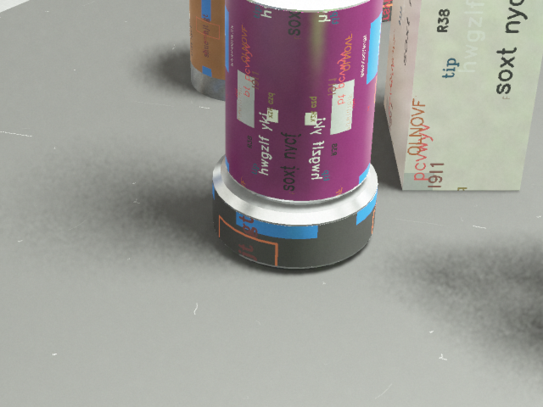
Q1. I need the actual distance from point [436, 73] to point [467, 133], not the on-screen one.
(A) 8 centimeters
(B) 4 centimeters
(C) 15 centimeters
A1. (B)

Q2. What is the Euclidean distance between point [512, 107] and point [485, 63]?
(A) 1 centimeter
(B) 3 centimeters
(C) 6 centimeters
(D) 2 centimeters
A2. (B)

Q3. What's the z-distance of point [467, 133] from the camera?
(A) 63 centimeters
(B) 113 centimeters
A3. (A)

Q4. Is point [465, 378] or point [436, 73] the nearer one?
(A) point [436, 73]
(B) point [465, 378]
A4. (B)

